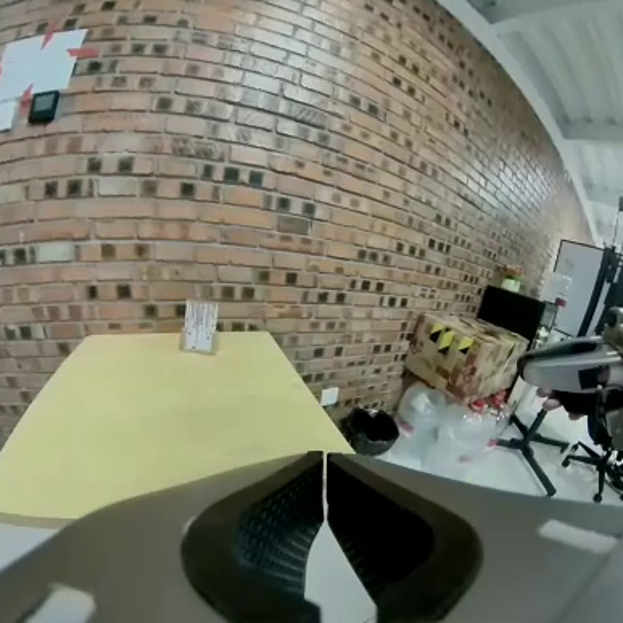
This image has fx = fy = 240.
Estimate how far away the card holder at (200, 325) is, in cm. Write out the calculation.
True size ~ 13.7 cm
Opposite edges: (197, 351), (202, 301)
Apparent size = sqrt((202 - 197)**2 + (351 - 301)**2) = 50 px
Distance from the camera = focal length * true size / apparent size = 240 * 13.7 / 50 = 65.8 cm
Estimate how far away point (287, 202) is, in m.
0.720
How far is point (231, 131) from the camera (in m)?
0.554
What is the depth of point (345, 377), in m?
1.152
